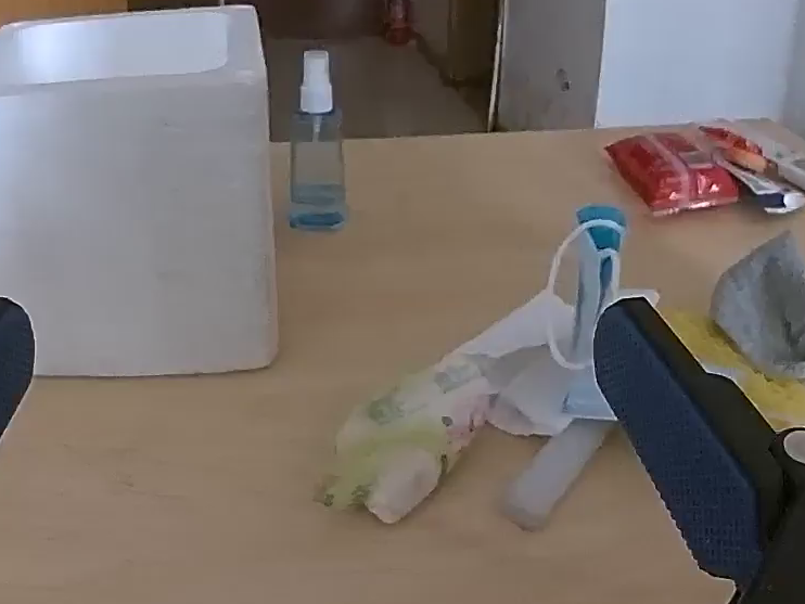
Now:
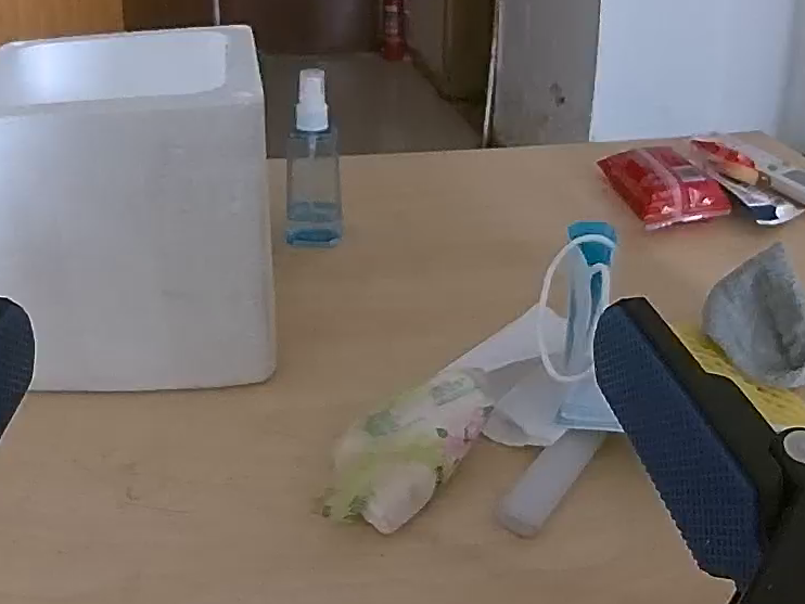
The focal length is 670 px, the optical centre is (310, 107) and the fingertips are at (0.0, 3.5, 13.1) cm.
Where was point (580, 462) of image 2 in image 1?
[587, 452]
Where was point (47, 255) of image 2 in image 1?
[43, 235]
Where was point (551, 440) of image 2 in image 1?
[557, 430]
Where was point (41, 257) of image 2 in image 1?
[37, 237]
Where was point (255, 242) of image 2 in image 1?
[256, 224]
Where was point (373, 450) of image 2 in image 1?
[376, 437]
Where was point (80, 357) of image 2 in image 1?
[77, 342]
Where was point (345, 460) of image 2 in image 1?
[348, 446]
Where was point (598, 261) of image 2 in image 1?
[607, 246]
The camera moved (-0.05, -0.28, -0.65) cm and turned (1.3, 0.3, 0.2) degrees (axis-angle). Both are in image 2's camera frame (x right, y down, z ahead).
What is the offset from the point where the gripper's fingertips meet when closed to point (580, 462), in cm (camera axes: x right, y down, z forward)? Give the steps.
Same point in image 1: (587, 452)
Lens distortion: too large to triangulate
Depth ≈ 25.6 cm
Right of the camera ≈ 12.3 cm
Down from the camera ≈ 16.2 cm
From the fingertips = (right, down, depth) - fingertips = (12.3, 16.2, 25.6) - (0.0, 3.5, 13.1) = (12.3, 12.7, 12.5) cm
Between the fingers? no
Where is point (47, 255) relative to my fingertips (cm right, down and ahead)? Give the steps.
Same point in image 1: (43, 235)
Lens distortion: too large to triangulate
Depth ≈ 29.5 cm
Right of the camera ≈ -12.5 cm
Down from the camera ≈ 7.0 cm
From the fingertips = (right, down, depth) - fingertips = (-12.5, 7.0, 29.5) - (0.0, 3.5, 13.1) = (-12.5, 3.5, 16.4) cm
Between the fingers? no
